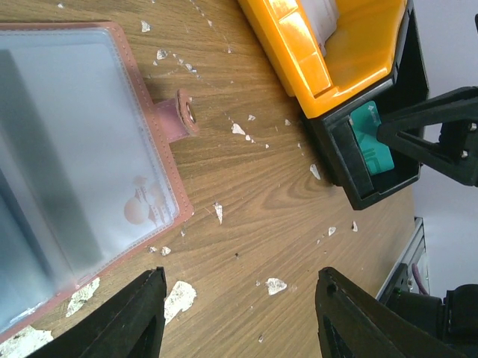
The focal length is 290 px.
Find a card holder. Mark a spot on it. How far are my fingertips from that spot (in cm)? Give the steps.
Where the fingertips would meet: pixel (240, 287), depth ≈ 9.5 cm
Card holder: pixel (92, 188), depth ≈ 12.0 cm
Forward = object depth - fingertip depth = 12.0 - 9.5 = 2.5 cm
Right of the fingertips ≈ -6.1 cm
Down from the fingertips ≈ -3.2 cm
Straight-line distance = √(forward² + right² + down²) = √(2.5² + (-6.1)² + (-3.2)²) = 7.3 cm
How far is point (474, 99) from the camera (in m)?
0.210
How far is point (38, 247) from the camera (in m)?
0.106
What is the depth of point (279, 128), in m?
0.244
